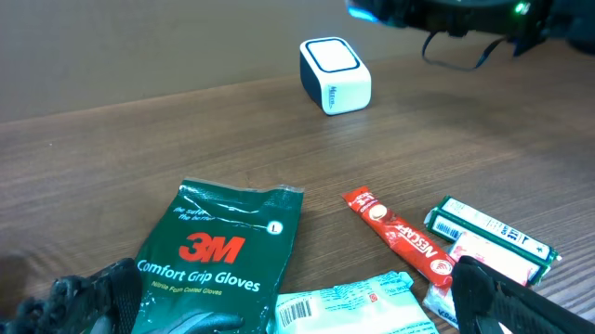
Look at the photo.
* **pixel column 322, row 141 observed depth:** 43.0 centimeters
* **nearer item, pixel column 117, row 265 vs pixel column 274, row 247:** pixel column 117, row 265
* **more remote of pixel column 277, row 287 and pixel column 153, row 168:** pixel column 153, row 168
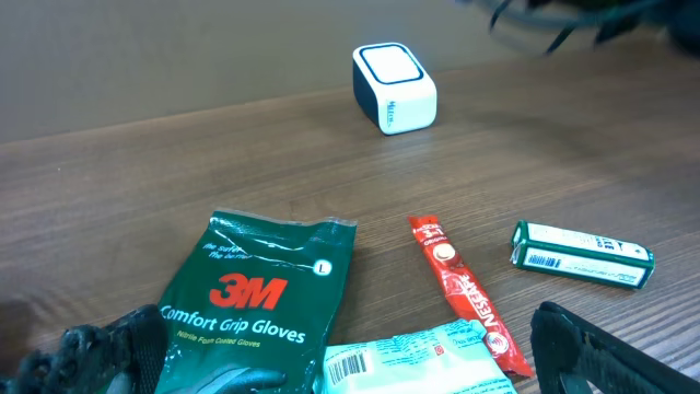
* **pixel column 441, row 151 observed depth:** 45.2 centimeters
* **nearer item, pixel column 558, row 71 vs pixel column 614, row 195:** pixel column 614, row 195
* **more remote of pixel column 516, row 34 and pixel column 289, row 22:** pixel column 516, row 34
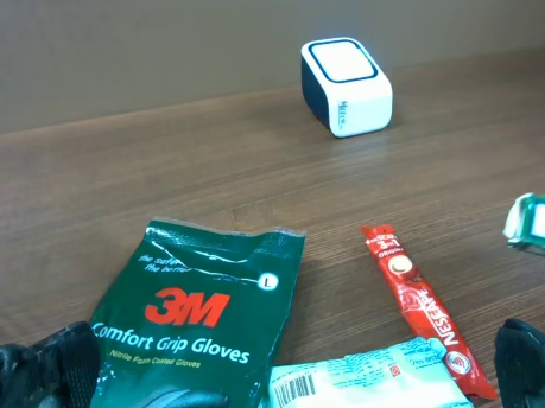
* **pixel column 274, row 109 observed depth:** 55.8 centimeters
* **nearer item, pixel column 253, row 169 vs pixel column 401, row 259:** pixel column 401, row 259
* **more remote of pixel column 509, row 78 and pixel column 176, row 395:** pixel column 509, row 78
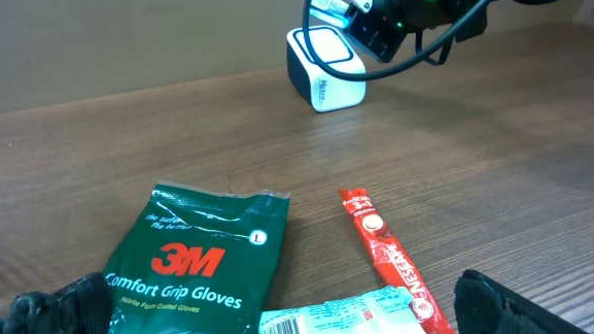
* **pixel column 4, row 171 observed depth:** 38.0 centimeters
* **nearer item, pixel column 417, row 205 vs pixel column 456, row 61:** pixel column 417, row 205
* **more remote of pixel column 169, row 302 and pixel column 572, row 31:** pixel column 572, row 31
